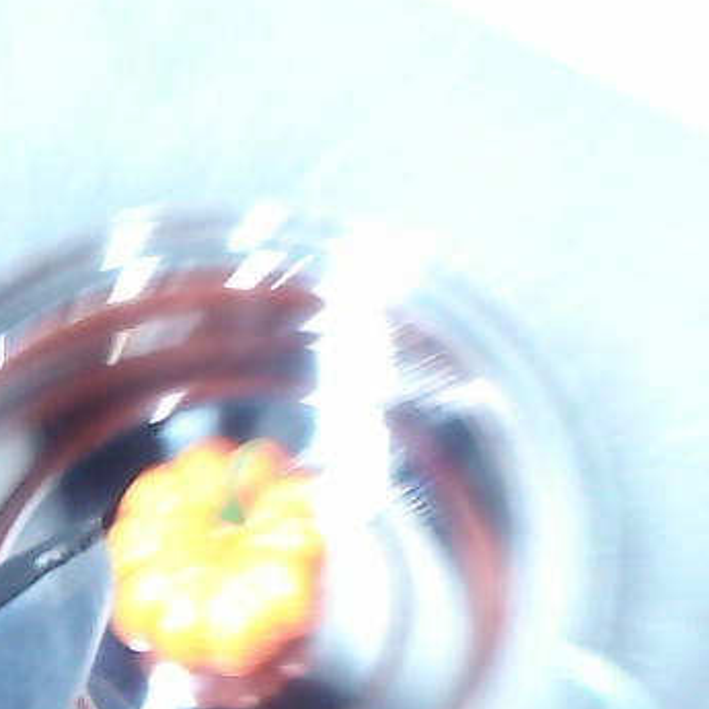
Seen from the wrist camera, the orange pumpkin near <218, 557> is offset from the fingertips by 70 millimeters to the left.
Relative to where the jaws point in the wrist view, the orange pumpkin near <218, 557> is 96 millimeters down.
The orange pumpkin near <218, 557> lies ahead of the gripper tips, along the gripper axis, by 145 millimeters.
